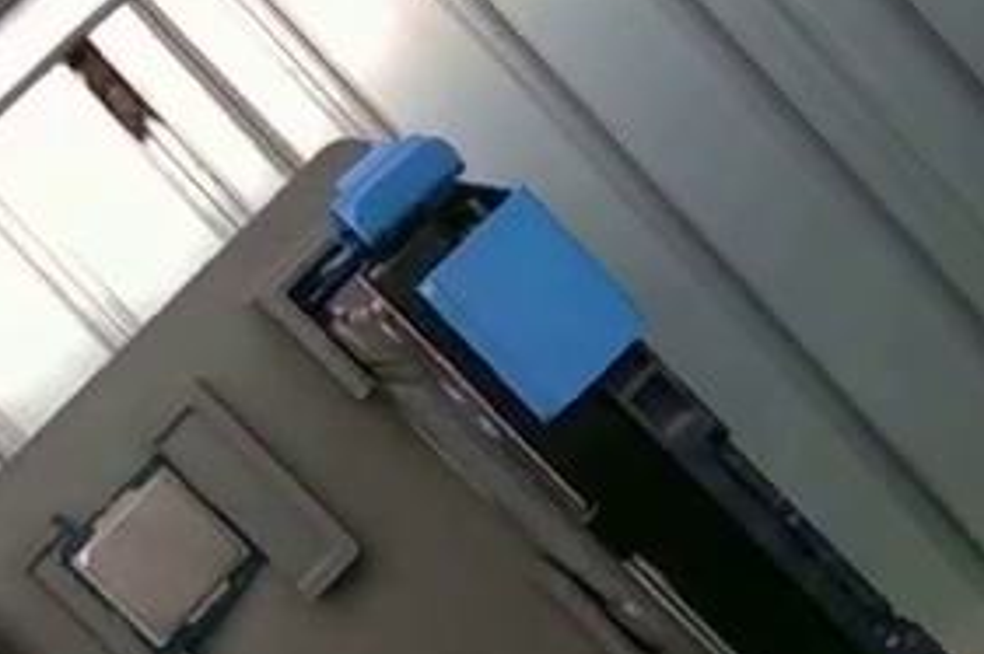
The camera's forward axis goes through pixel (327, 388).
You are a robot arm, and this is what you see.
Estimate the offset from the camera to the small square silver processor chip in cm, expressed along x right, y down, z forward.
Answer:
(-4.0, 3.9, 33.2)
